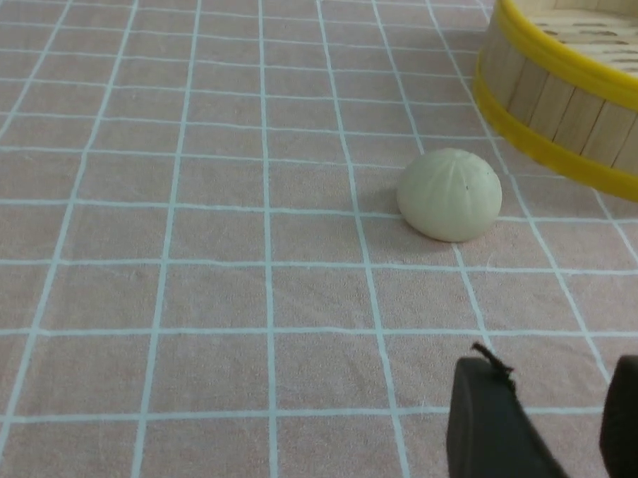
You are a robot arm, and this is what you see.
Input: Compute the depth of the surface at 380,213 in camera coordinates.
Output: 33.6 cm
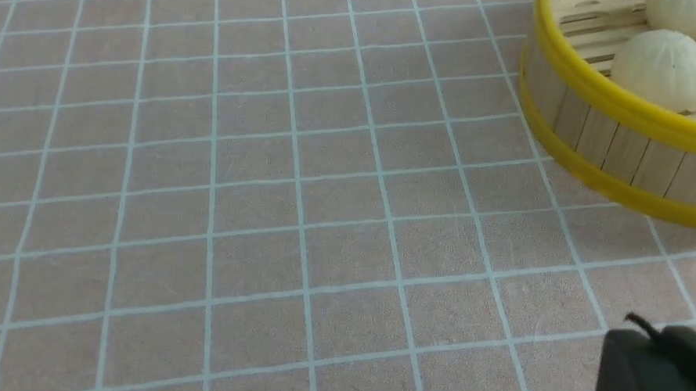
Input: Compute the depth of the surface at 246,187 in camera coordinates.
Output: 40.3 cm
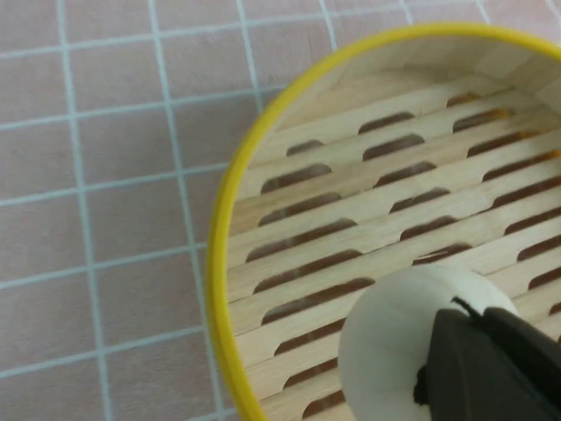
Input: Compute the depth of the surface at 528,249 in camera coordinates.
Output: 25.2 cm
